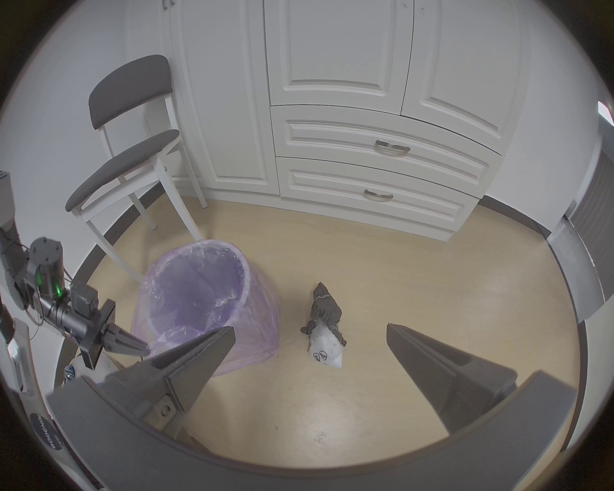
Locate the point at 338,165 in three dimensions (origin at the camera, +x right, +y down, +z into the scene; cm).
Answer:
(11.0, -28.2, 53.9)

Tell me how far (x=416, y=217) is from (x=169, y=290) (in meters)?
0.83

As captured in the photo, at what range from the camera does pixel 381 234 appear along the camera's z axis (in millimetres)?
673

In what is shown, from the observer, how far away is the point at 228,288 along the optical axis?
0.41 m

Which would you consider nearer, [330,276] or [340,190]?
[330,276]

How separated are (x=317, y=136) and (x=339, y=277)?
0.47 meters

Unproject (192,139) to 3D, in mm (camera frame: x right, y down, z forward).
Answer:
(-520, -480, 574)

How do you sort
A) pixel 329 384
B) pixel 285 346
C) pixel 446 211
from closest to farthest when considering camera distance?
pixel 329 384, pixel 285 346, pixel 446 211

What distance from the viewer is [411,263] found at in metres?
0.57

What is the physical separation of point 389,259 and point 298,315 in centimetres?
39.0

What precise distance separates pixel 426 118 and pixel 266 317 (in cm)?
66.4

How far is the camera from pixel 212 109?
1.514ft

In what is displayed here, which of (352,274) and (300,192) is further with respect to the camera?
(300,192)

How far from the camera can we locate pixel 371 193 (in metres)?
0.58

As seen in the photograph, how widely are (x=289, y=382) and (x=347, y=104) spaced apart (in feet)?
2.53

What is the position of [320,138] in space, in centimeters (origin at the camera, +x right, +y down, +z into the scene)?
(4.4, -34.9, 48.4)

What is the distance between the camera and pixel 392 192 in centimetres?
55.3

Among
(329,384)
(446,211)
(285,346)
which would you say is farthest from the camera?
(446,211)

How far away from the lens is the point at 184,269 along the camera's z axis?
331mm

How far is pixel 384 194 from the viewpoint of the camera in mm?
570

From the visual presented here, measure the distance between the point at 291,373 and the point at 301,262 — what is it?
353 mm

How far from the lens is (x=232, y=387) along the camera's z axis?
0.33 m

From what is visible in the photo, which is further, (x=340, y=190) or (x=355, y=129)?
(x=340, y=190)
